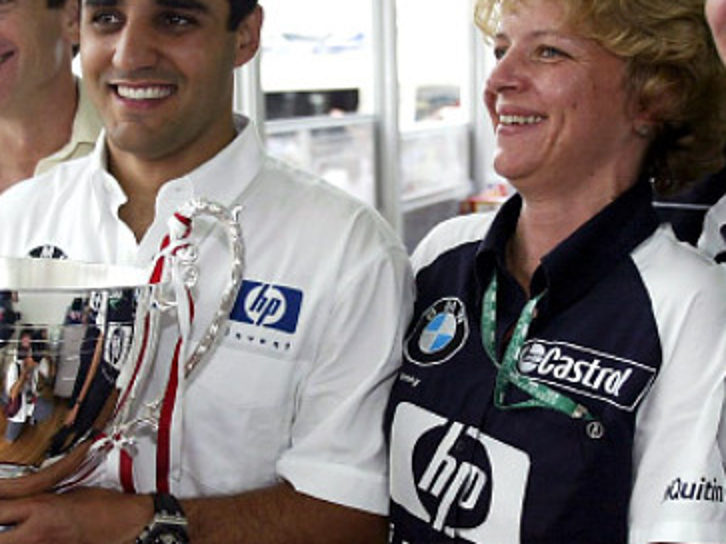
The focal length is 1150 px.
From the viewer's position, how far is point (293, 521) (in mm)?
1291

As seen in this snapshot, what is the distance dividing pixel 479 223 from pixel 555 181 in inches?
7.6

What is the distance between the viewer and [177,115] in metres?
1.38

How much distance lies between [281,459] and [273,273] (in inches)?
8.6

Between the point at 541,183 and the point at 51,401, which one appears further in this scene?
the point at 541,183

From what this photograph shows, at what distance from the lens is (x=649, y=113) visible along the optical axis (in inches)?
53.2

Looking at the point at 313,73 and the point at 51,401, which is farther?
the point at 313,73

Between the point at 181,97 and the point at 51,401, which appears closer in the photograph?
the point at 51,401

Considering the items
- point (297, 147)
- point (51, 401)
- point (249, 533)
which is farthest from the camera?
point (297, 147)

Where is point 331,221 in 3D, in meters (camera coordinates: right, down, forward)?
(-0.04, -0.06, 1.39)

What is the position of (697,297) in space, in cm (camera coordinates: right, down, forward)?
(35, 3, 124)

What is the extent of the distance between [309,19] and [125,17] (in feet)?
13.5

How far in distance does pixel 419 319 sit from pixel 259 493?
11.4 inches

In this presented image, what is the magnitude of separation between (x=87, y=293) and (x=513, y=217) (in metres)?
0.62

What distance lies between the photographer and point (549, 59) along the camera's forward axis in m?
1.33

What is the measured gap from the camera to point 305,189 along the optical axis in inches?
56.6

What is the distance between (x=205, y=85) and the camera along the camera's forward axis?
1.39 m

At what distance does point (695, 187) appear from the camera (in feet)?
4.94

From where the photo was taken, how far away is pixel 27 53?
6.31 ft

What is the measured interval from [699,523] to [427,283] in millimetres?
452

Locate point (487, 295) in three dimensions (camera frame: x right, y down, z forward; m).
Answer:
(0.14, 0.03, 1.35)

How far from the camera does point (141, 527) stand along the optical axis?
1177 millimetres

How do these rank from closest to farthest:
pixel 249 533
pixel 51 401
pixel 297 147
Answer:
pixel 51 401, pixel 249 533, pixel 297 147
